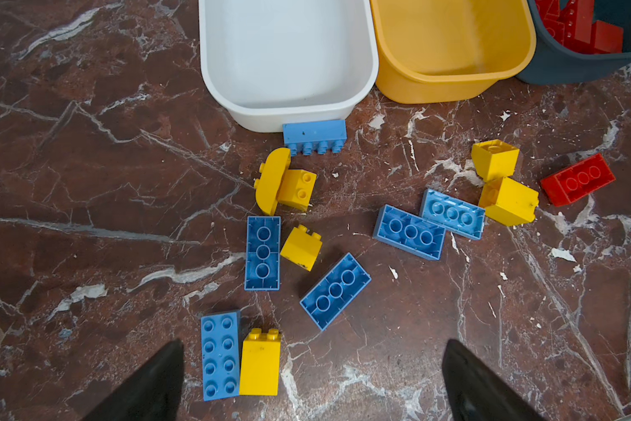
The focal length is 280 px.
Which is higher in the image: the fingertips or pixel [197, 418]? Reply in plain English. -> In the image, the fingertips appear higher than pixel [197, 418].
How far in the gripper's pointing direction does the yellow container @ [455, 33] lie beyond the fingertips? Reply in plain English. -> Roughly 337 millimetres ahead of the tips.
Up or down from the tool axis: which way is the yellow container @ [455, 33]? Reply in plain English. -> Move the gripper up.
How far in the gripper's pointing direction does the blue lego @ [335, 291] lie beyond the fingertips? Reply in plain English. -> Roughly 142 millimetres ahead of the tips.
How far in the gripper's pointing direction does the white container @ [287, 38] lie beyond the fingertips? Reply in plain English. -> Roughly 320 millimetres ahead of the tips.
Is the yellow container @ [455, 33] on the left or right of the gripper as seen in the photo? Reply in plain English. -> For the yellow container @ [455, 33], it's right.
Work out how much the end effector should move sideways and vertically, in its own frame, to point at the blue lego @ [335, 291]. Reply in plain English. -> Move the gripper 24 millimetres to the right and 109 millimetres down.
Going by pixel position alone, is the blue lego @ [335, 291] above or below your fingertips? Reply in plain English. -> In the frame, the blue lego @ [335, 291] is above the fingertips.
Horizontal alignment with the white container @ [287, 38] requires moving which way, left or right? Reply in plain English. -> The white container @ [287, 38]? left.
